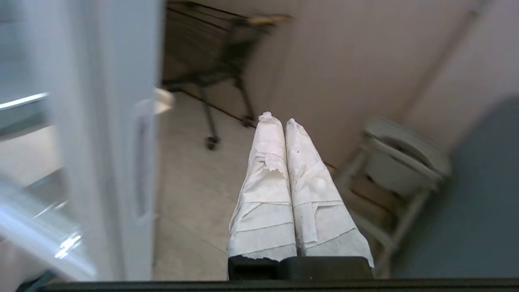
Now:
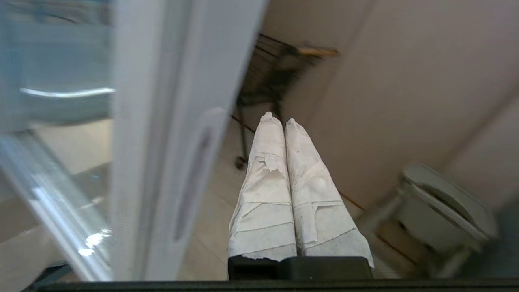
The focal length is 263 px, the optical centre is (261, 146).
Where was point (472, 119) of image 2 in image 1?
[422, 68]
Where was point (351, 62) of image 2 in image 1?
[305, 26]
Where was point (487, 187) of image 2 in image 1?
[441, 130]
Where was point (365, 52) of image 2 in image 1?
[316, 14]
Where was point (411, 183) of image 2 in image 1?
[373, 138]
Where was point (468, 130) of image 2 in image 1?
[420, 80]
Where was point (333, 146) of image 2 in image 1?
[299, 113]
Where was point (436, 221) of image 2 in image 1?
[398, 169]
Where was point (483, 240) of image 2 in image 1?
[438, 179]
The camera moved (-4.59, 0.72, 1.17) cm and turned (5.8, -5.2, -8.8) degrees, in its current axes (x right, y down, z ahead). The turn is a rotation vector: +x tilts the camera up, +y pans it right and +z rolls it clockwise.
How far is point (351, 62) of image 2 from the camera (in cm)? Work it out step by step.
Same point in image 1: (305, 26)
Lens distortion: small
Corrected for the turn = (305, 26) rotated by (-5.8, 5.2, 8.8) degrees = (343, 64)
Shift in x = 343 − 351 = -8 px, too small to triangulate
Depth by eye ≈ 163.5 cm
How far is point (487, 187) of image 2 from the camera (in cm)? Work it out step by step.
Same point in image 1: (441, 130)
Lens distortion: small
Corrected for the turn = (441, 130) rotated by (-5.8, 5.2, 8.8) degrees = (478, 188)
Shift in x = 478 − 487 = -9 px, too small to triangulate
Depth by eye ≈ 143.1 cm
